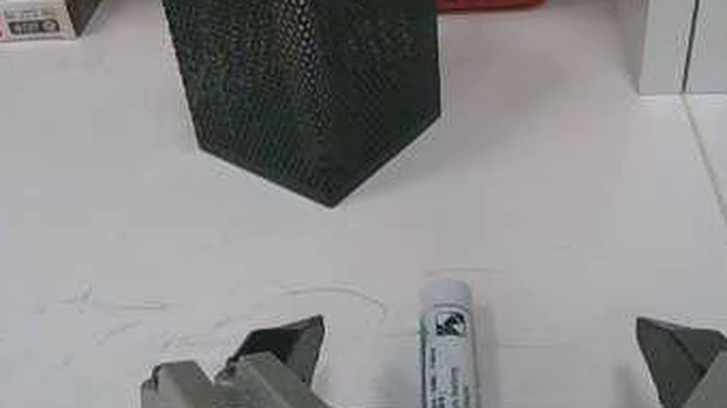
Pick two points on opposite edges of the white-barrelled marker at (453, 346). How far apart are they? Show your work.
Physical size ≈ 1.5 cm
Edges: (420, 349), (476, 345)
Size in pixels = √((476 - 420)² + (349 - 345)²) = 56 px
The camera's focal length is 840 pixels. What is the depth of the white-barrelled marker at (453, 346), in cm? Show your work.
Distance from the camera = focal length · physical size / size in pixels = 840 · 1.5 / 56 = 22.5 cm
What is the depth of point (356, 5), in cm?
27.4
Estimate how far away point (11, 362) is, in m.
0.249
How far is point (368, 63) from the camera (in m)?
0.290
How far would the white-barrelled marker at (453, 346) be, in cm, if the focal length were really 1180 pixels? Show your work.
Distance from the camera = focal length · physical size / size in pixels = 1180 · 1.5 / 56 = 31.6 cm
